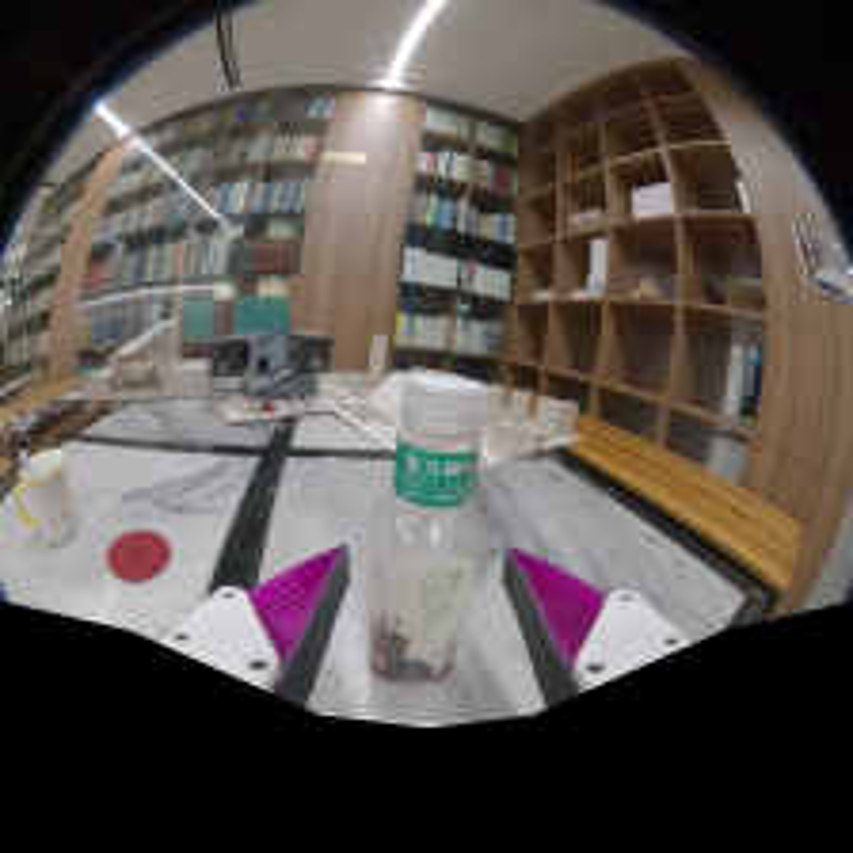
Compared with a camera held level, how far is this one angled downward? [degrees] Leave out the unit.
16
